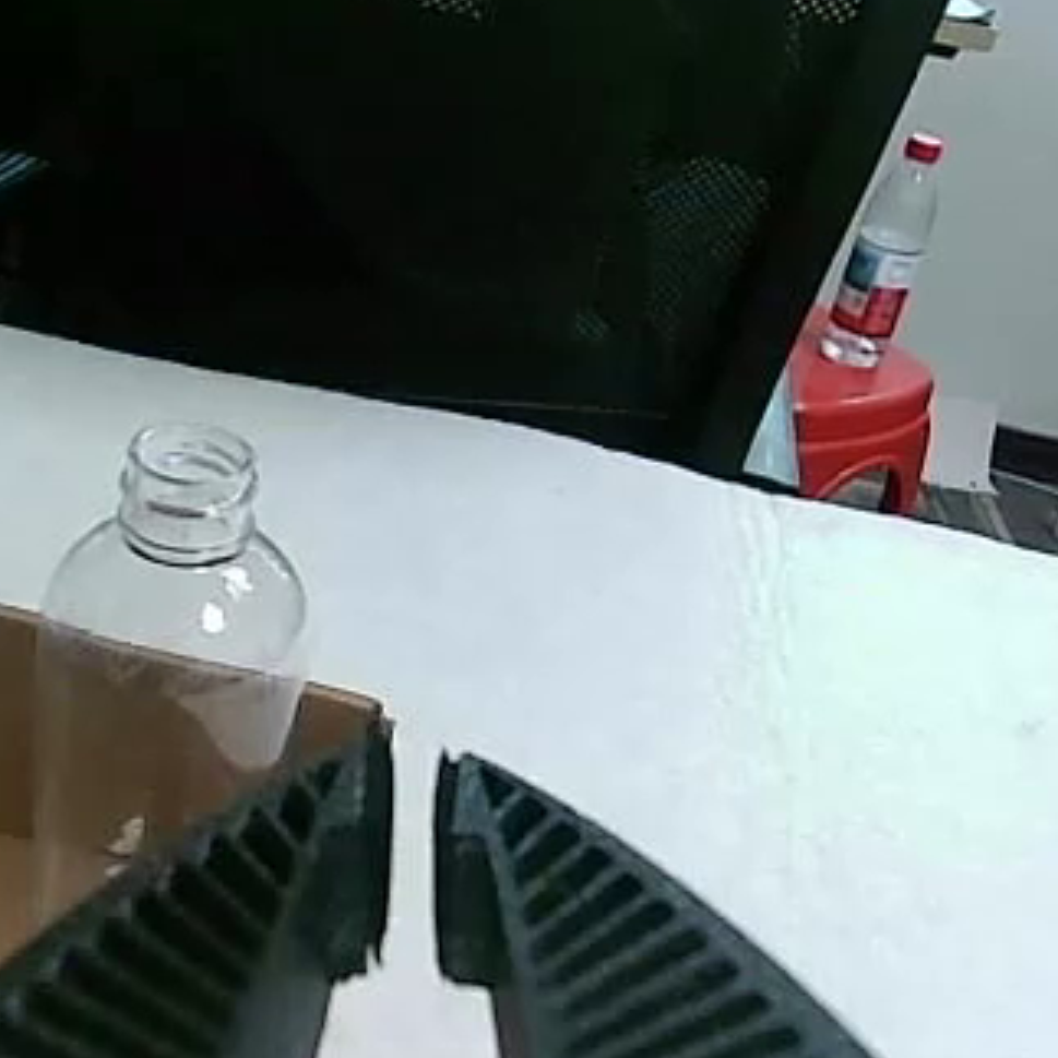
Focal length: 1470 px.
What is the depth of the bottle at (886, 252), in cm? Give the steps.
Physical size ≈ 21.6 cm
Opposite edges: (848, 365), (927, 136)
Size in pixels = √((927 − 848)² + (365 − 136)²) = 242 px
Distance = focal length × physical size / size in pixels = 1470 × 21.6 / 242 = 131.2 cm
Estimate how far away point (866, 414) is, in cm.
139.9
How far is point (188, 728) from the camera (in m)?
0.221
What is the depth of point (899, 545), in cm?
44.9
